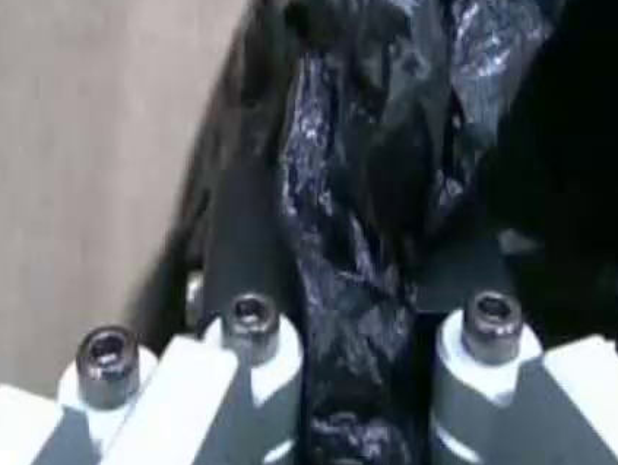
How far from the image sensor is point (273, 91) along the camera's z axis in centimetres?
11.8

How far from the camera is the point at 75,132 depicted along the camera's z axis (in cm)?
47.0

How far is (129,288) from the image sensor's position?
0.451 metres

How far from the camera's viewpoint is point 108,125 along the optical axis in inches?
18.85

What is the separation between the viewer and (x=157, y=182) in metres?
0.477

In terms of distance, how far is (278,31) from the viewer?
0.389 feet

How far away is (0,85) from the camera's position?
46.3 centimetres
